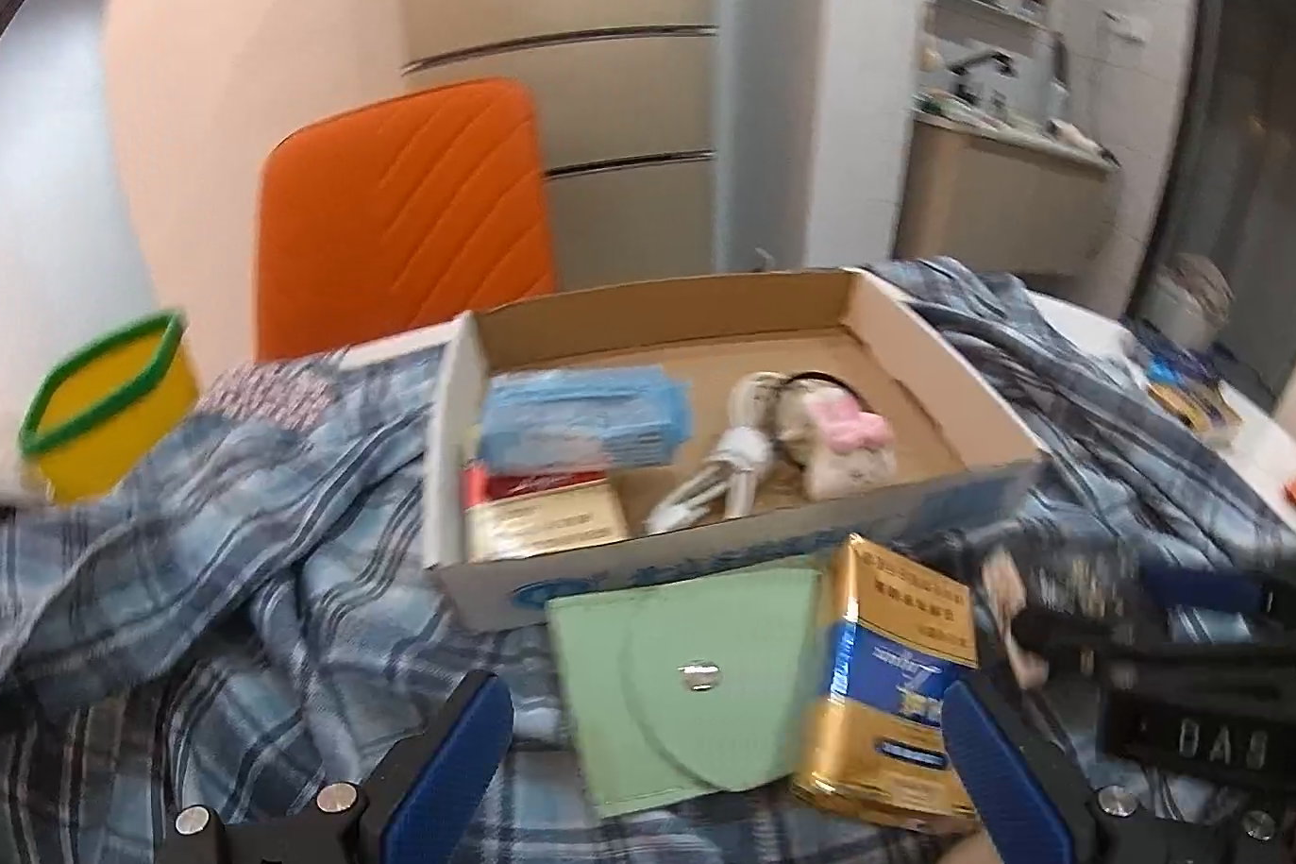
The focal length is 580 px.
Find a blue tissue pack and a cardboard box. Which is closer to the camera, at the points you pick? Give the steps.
Blue tissue pack: at (548, 421), depth ≈ 20.2 cm
Cardboard box: at (769, 311), depth ≈ 33.4 cm
Depths: 20.2 < 33.4
Closer: blue tissue pack
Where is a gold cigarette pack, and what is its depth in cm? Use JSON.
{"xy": [900, 638], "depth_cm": 16.4}
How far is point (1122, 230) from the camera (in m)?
1.401
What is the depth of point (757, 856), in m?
0.145
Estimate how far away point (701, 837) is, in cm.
14.1
